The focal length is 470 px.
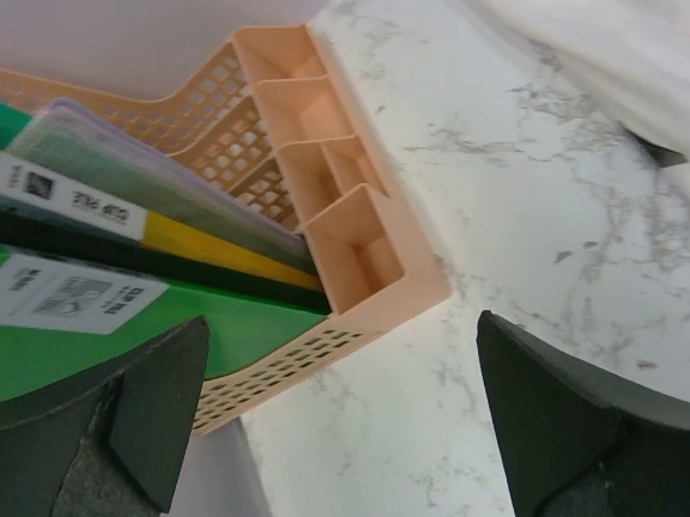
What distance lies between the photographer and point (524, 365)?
109mm

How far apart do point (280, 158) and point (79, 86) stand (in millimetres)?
247

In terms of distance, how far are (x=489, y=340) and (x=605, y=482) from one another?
62 mm

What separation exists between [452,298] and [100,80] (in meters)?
0.43

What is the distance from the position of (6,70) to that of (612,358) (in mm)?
589

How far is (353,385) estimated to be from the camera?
1.382ft

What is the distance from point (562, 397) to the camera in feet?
0.30

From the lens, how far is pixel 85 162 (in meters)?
0.23

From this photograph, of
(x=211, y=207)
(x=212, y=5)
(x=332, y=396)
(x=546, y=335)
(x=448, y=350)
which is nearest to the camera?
(x=211, y=207)

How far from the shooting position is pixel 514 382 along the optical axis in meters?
0.12

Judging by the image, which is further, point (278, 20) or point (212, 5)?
point (278, 20)

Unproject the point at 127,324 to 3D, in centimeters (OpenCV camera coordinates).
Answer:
(-11.8, 3.6, 25.2)

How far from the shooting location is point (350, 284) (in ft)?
1.25

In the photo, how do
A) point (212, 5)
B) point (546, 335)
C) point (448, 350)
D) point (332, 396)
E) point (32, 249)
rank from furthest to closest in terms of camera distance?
point (212, 5) > point (332, 396) > point (448, 350) > point (546, 335) > point (32, 249)

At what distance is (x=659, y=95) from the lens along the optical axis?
1.074ft

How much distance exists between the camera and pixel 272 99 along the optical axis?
44.7 centimetres

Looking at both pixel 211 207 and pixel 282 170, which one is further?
pixel 282 170

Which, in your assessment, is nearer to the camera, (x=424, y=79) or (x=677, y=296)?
(x=677, y=296)

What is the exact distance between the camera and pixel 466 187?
40.3cm

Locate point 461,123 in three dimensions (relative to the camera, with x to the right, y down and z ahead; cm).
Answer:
(10.4, -11.9, 41.8)

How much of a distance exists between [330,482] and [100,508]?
0.37 meters

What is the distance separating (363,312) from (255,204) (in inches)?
7.20

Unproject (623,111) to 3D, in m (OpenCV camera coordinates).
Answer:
(0.204, -0.107, 0.342)
